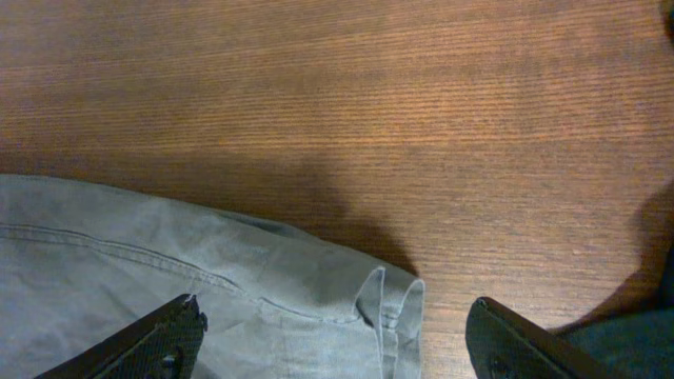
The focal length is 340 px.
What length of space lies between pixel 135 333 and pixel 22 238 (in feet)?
0.748

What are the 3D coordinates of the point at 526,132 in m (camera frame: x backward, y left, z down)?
(-0.185, -0.104, -0.031)

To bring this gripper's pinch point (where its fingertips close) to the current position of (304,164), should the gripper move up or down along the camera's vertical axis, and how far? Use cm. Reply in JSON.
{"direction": "up", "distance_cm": 4.9}

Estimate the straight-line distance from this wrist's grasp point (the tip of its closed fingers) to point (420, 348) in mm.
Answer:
120

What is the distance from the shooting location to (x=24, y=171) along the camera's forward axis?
0.236 m

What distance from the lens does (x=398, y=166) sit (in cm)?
19.5

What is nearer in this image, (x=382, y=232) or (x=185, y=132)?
(x=382, y=232)

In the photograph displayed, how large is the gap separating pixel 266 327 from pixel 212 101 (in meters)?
0.141

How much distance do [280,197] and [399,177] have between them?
71 millimetres

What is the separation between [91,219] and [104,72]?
9.9cm

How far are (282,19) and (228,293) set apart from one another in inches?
6.51

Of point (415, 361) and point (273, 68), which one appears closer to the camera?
point (415, 361)

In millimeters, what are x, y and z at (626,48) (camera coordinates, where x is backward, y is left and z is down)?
(-178, -153, -73)

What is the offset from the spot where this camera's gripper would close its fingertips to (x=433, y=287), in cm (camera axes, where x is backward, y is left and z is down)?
(-9.5, -5.6, 2.1)

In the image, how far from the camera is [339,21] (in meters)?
0.203

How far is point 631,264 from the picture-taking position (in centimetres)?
17.5

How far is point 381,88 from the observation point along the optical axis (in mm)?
198

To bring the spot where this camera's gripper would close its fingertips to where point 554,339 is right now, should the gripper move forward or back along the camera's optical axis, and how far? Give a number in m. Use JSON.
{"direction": "back", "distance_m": 0.027}

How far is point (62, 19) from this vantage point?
23.4cm

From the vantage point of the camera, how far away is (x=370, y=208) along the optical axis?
19.7 cm

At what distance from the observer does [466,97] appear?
0.190 metres

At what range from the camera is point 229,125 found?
0.212m

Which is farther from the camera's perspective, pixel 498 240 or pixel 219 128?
pixel 219 128

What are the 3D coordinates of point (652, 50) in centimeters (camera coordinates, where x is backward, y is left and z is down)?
(-17.6, -16.5, -7.2)

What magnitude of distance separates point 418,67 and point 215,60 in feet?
0.412
